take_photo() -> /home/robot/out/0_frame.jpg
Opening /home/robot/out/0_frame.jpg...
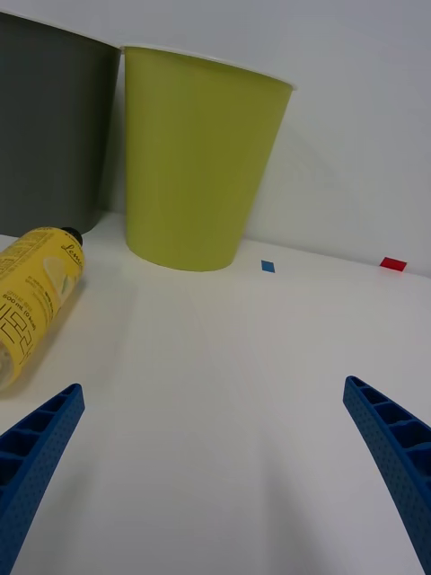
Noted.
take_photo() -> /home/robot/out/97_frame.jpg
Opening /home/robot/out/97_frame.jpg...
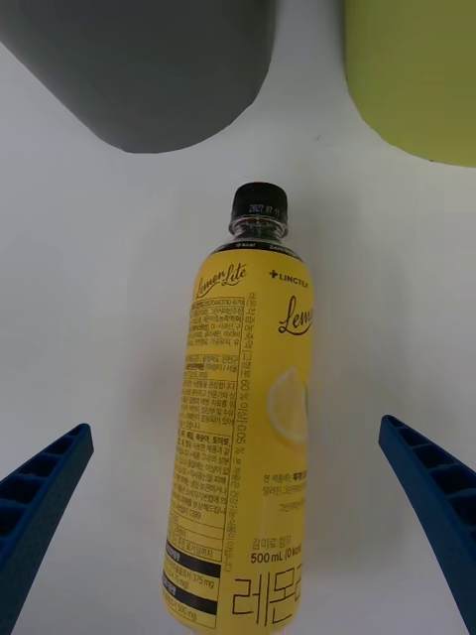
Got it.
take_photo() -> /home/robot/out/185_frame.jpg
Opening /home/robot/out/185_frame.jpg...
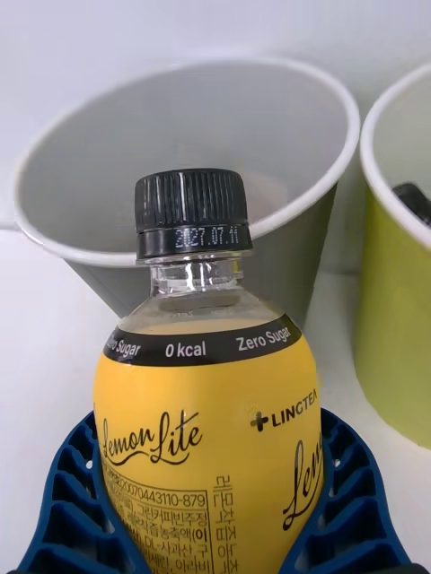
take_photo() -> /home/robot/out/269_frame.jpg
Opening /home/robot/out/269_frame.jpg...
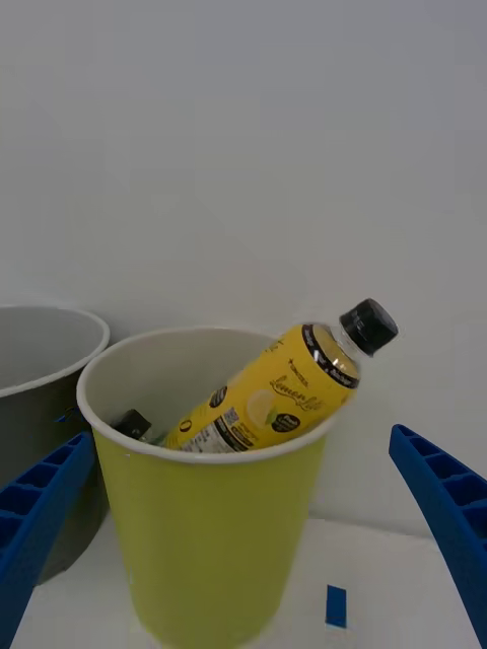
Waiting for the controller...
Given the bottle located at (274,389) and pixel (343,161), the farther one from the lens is pixel (343,161).
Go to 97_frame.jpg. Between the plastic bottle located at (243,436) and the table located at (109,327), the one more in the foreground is the plastic bottle.
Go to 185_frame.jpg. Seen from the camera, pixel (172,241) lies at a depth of 9 centimetres.
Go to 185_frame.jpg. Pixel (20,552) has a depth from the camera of 29 centimetres.
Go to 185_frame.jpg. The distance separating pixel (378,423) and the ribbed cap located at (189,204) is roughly 30 centimetres.
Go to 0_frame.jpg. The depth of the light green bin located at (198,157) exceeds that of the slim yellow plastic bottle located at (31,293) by 13 centimetres.
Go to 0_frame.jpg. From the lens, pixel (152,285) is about 40 centimetres away.
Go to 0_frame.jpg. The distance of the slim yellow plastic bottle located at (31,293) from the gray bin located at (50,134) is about 23 centimetres.
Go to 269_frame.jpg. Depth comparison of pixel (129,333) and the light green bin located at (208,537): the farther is pixel (129,333).
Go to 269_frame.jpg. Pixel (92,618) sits 36 centimetres from the camera.
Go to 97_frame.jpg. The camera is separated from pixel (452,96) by 19 centimetres.
